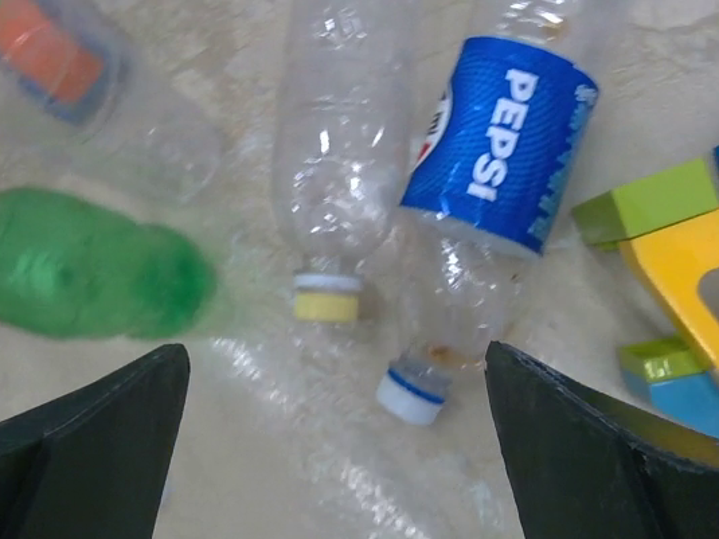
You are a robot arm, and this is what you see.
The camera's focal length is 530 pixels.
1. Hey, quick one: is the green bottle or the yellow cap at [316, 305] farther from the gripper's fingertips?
The green bottle.
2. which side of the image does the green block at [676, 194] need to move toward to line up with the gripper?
Left.
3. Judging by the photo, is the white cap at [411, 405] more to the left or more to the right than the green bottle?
Right.
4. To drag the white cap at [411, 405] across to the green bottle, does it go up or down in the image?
Up.
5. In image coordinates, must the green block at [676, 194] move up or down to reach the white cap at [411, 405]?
Down.
